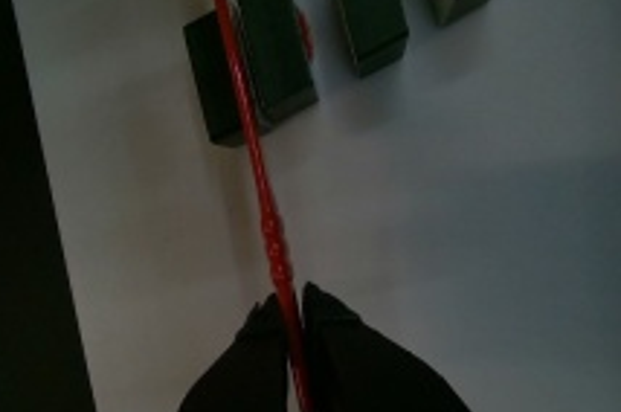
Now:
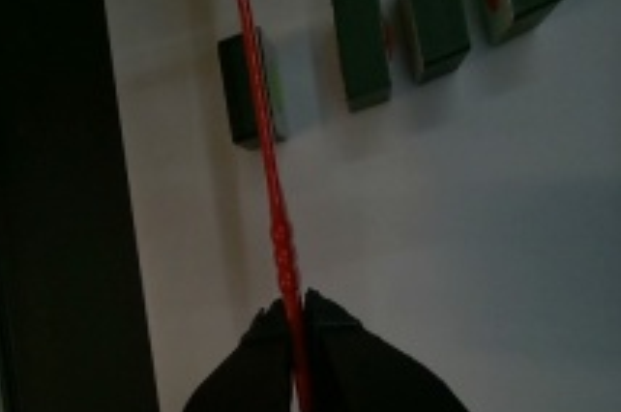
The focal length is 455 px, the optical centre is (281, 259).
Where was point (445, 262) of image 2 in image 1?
[400, 273]
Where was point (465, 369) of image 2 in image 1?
hidden
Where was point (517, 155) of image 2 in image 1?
[474, 147]
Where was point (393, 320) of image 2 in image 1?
hidden
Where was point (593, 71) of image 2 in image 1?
[553, 45]
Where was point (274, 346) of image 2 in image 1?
on the gripper
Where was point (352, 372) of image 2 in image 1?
on the gripper
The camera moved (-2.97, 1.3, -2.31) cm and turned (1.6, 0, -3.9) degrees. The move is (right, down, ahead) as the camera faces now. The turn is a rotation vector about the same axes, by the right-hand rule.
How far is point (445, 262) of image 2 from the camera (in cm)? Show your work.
In image 1: (400, 273)
Lens distortion: small
With the camera's turn undone = (400, 273) rotated by (-1.6, 0, 3.9) degrees = (399, 294)
Shift in x = 399 - 445 = -46 px
Pixels from centre = 399 - 281 = 118 px
Depth = (focal length * move right - pixels from centre * move ahead) / shift = (455 * (-2.97) - 118 * (-2.31)) / (-46) = (-1351.35 - (-272.58)) / (-46) = -1078.77 / (-46) = 23.5 cm
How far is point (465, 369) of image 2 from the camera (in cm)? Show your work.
In image 1: hidden, so can't triangulate
Depth: about 23.0 cm
